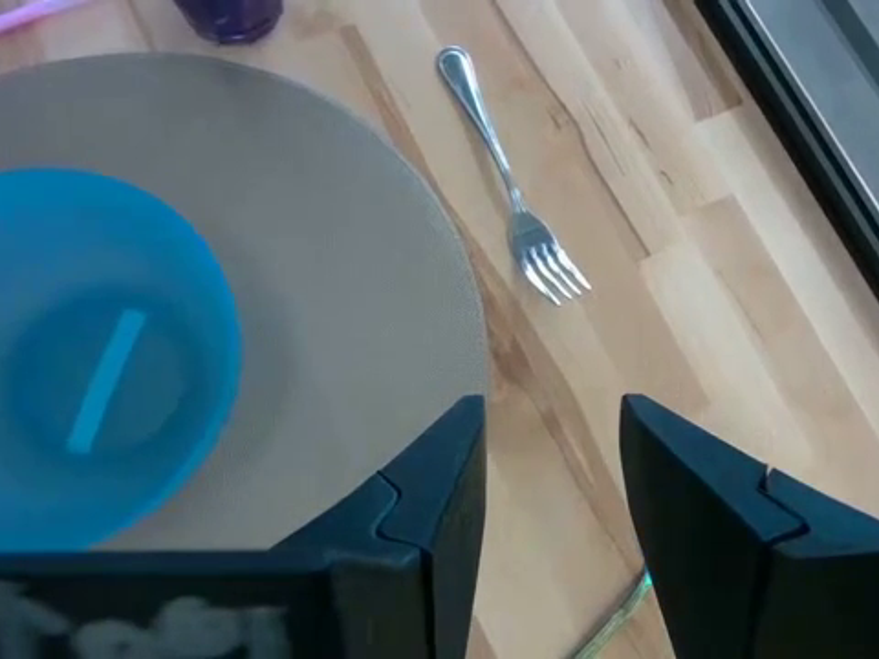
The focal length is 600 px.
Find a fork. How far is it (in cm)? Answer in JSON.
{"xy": [552, 271], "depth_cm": 36.0}
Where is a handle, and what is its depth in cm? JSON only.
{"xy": [453, 61], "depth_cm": 38.5}
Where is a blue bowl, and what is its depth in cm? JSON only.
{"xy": [83, 326], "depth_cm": 31.4}
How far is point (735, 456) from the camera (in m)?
0.078
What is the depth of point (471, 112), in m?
0.377
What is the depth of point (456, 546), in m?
0.073
